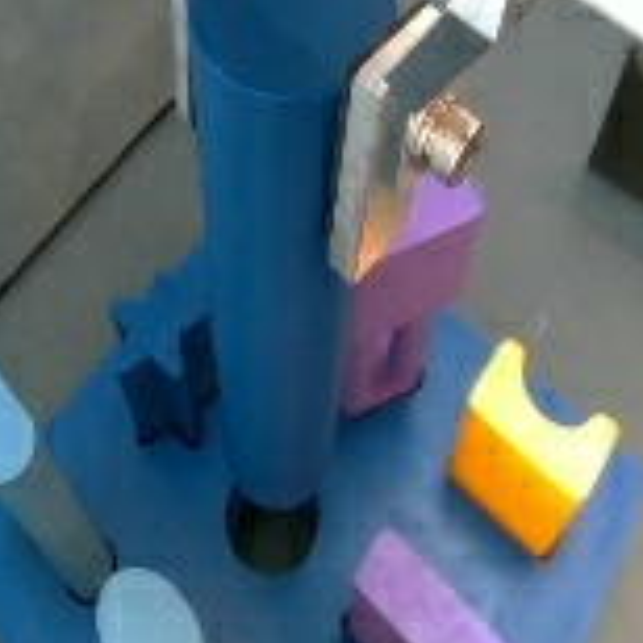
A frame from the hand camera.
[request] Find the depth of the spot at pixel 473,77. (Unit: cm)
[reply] 48.3 cm
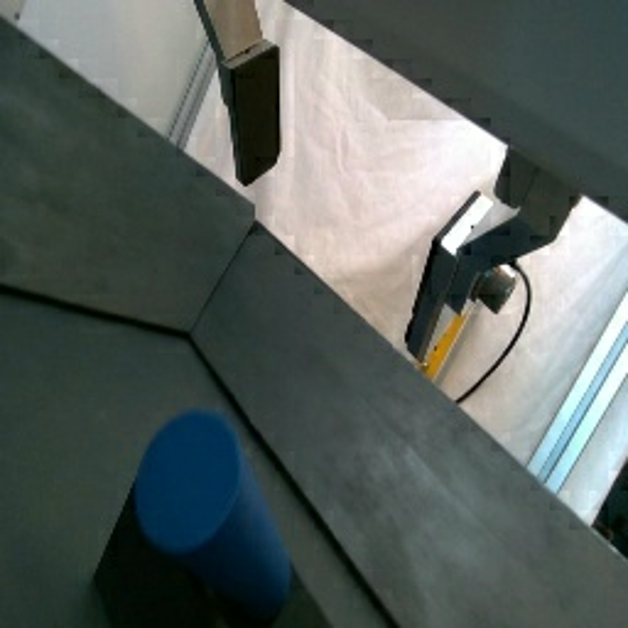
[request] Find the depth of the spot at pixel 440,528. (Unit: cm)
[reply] 38.7 cm
